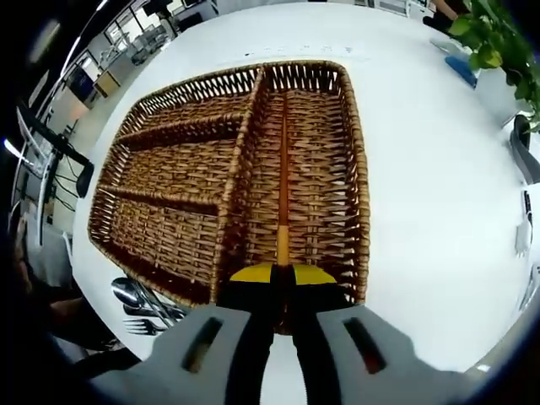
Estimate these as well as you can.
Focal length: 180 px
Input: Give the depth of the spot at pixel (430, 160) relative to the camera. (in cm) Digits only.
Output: 15.4
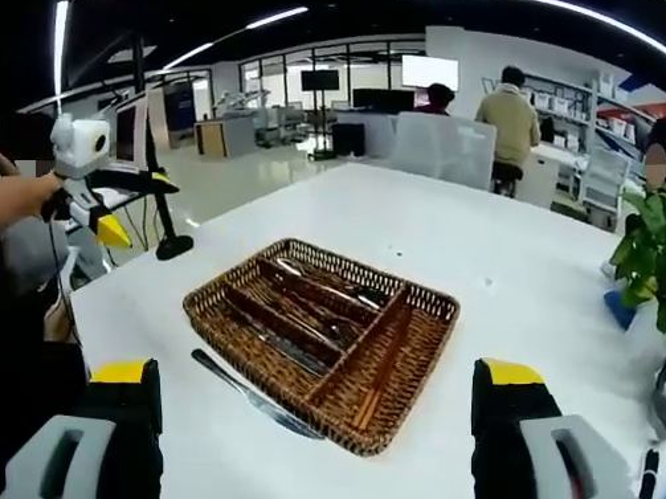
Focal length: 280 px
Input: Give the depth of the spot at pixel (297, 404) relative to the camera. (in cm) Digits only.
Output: 26.8
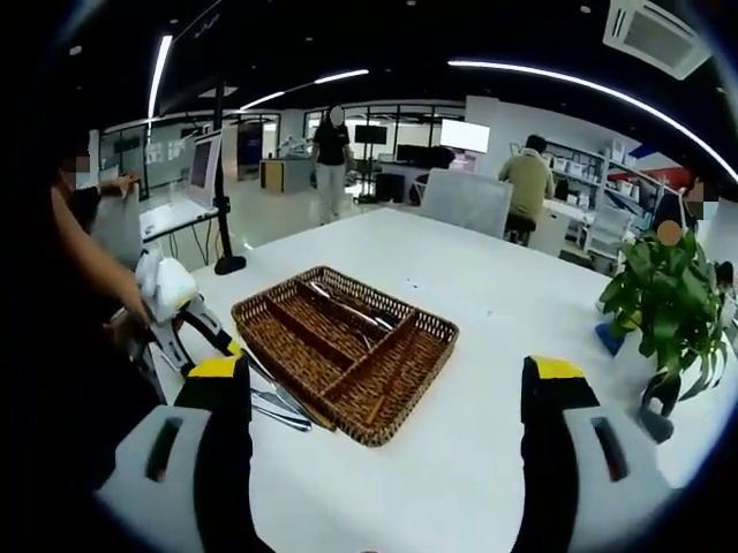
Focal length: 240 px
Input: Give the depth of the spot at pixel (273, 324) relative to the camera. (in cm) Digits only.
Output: 43.6
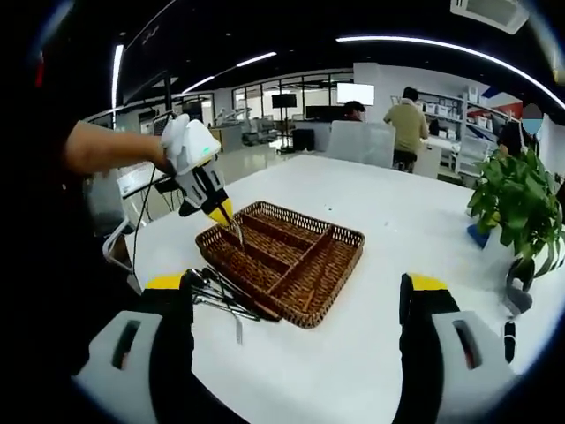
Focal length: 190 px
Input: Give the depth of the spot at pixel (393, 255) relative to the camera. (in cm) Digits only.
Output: 40.5
